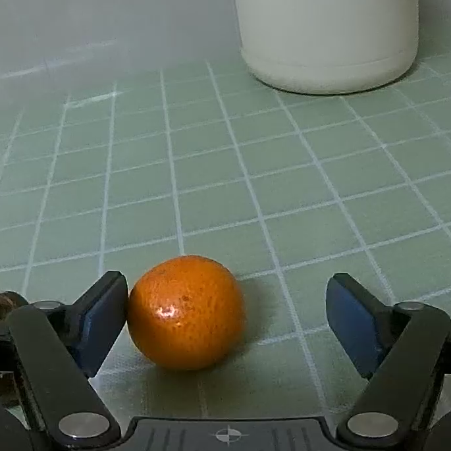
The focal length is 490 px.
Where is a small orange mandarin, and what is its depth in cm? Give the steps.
Position in the image: (187, 305)
Opposite edges: (128, 312), (244, 312)
Size in pixels = 244 - 128 = 116 px
Real size ≈ 3.6 cm
Distance = focal length * real size / size in pixels = 490 * 3.6 / 116 = 15.2 cm
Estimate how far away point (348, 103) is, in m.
0.294
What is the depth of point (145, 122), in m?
0.314
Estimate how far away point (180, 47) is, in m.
0.406
